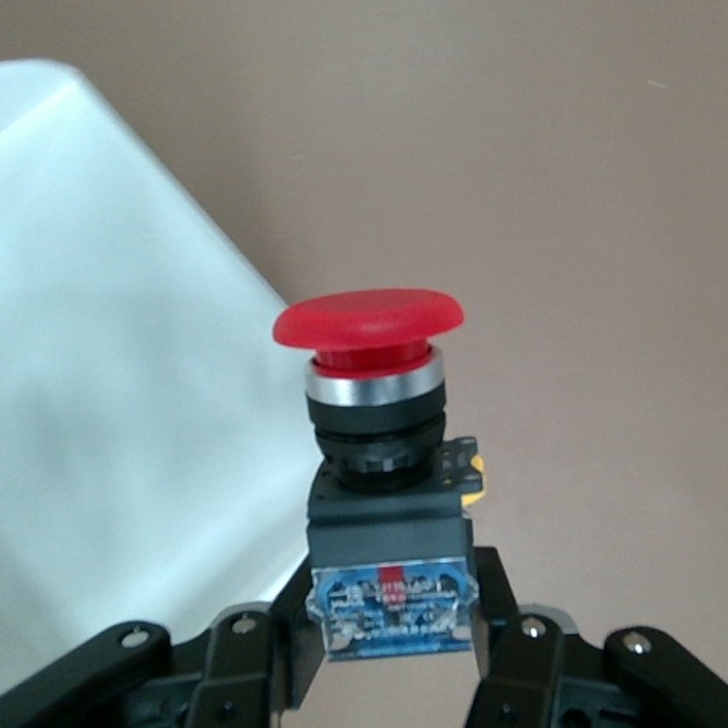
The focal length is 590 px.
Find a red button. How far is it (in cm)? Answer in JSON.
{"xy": [367, 334], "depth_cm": 12.1}
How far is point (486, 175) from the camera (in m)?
0.467
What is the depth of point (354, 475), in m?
0.127
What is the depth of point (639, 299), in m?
0.479
